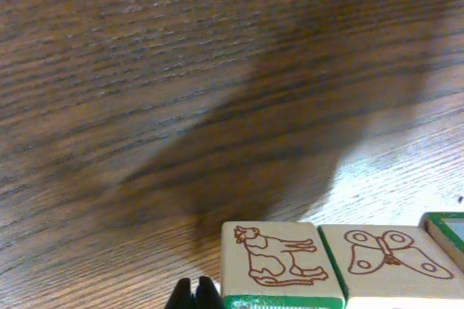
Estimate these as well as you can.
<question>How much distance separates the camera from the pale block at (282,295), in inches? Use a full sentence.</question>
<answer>The pale block at (282,295) is at a depth of 3 in.</answer>
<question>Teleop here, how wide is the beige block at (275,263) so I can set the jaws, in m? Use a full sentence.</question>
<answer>Edge to edge, the beige block at (275,263) spans 0.03 m.</answer>
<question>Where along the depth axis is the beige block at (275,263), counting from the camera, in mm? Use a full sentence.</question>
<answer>Along the camera's viewing axis, the beige block at (275,263) is 87 mm out.</answer>
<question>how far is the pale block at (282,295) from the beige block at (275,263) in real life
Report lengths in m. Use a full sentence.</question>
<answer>distance from the beige block at (275,263) to the pale block at (282,295) is roughly 0.01 m</answer>
